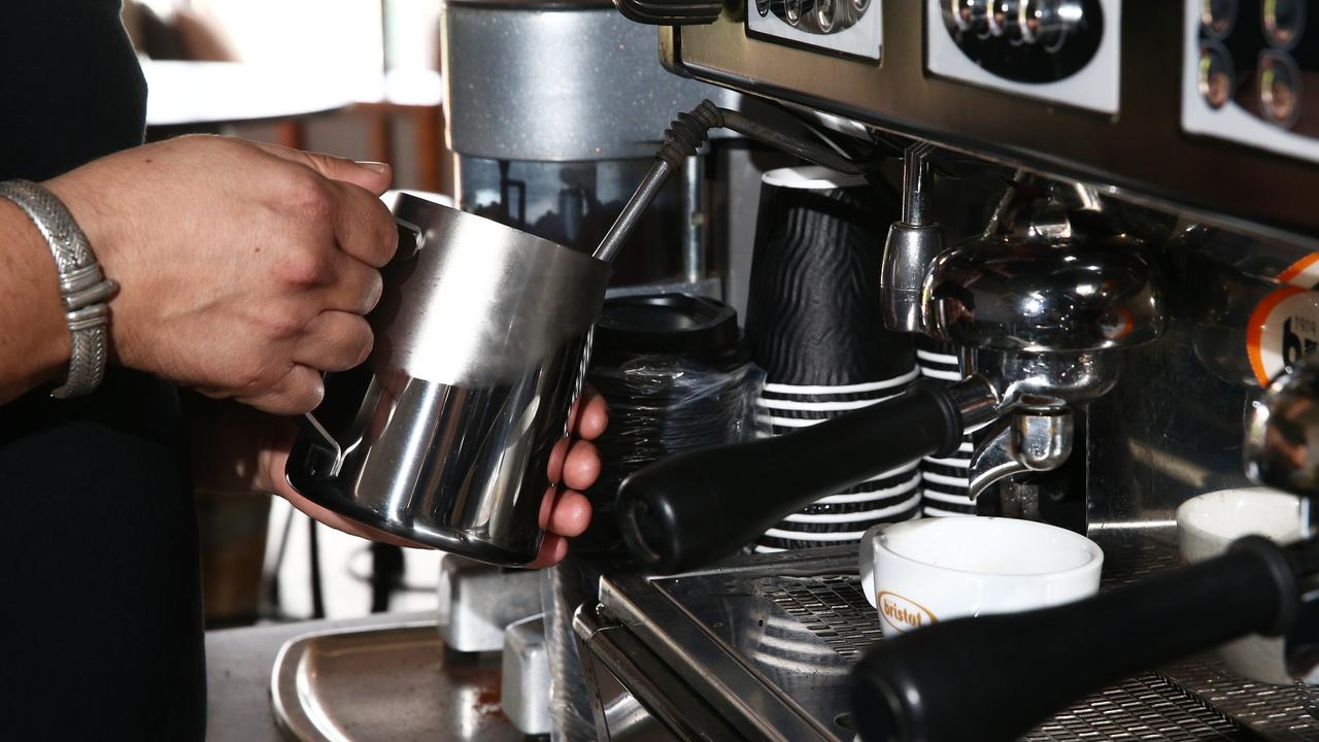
[INFO] range the white ceramic cup at column 974, row 568 to the steam wand at column 688, row 145: 21.2 centimetres
[INFO] closer: the white ceramic cup at column 974, row 568 or the black plastic lid at column 669, row 329: The white ceramic cup
[INFO] the steam wand z distance from camera: 91.5 centimetres
[INFO] the stainless steel milk jug depth value: 83.8 centimetres
[INFO] point column 929, row 103 camera depth: 76.6 centimetres
